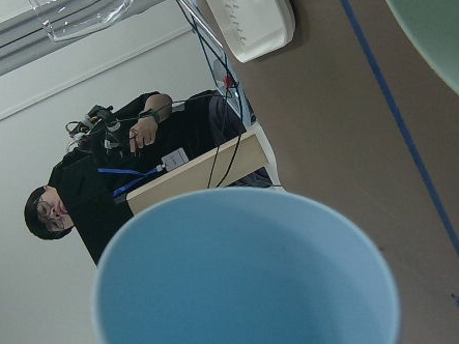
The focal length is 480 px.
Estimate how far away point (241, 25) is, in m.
0.56
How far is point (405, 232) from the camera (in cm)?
40.5
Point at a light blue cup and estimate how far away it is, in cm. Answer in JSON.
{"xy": [304, 293], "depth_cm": 19.2}
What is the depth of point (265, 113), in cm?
65.9
